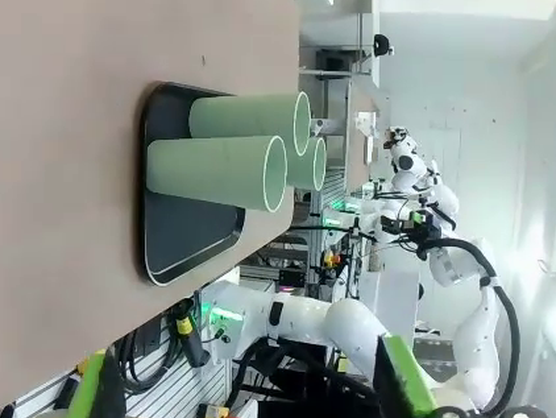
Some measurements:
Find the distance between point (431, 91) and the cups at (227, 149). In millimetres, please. 5061mm
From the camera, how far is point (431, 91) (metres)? 5.088m
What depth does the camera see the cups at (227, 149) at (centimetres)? 52.0cm
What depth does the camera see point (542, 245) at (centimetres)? 417.9cm
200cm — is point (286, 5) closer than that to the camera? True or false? true
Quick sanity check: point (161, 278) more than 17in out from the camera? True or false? true
